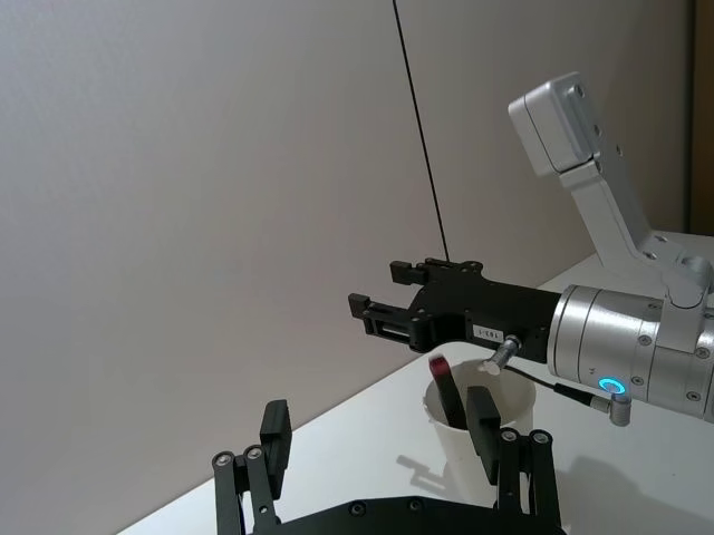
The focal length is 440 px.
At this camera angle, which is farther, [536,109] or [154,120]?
[154,120]

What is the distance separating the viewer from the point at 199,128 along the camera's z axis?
1.330 ft

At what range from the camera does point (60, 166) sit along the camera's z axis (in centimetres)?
36.0

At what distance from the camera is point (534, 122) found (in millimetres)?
201

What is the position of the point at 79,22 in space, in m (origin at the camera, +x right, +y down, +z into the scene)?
(-0.223, -0.190, 0.347)

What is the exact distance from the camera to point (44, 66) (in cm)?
34.2

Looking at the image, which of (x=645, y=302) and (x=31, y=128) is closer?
(x=645, y=302)

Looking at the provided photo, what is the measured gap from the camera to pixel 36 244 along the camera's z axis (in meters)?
0.361

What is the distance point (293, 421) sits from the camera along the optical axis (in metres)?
0.512

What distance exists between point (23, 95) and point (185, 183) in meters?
0.134

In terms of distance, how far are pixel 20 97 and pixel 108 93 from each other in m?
0.061

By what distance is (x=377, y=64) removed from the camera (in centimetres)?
47.9

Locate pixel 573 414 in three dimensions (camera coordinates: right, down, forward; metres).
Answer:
(0.218, 0.156, 0.442)

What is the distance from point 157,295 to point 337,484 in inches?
9.94

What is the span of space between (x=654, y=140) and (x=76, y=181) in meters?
0.834

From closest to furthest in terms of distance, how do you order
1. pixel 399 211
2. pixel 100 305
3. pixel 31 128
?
pixel 31 128
pixel 100 305
pixel 399 211

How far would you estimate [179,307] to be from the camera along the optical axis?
42.7 centimetres

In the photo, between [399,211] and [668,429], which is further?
[399,211]

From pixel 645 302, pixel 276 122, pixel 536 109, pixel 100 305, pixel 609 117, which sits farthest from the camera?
pixel 609 117

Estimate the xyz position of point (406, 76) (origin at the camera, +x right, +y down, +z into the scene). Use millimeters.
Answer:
(54, -210, 499)

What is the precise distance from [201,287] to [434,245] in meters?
0.288

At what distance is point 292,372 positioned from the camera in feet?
1.644

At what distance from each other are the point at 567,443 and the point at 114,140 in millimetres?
493
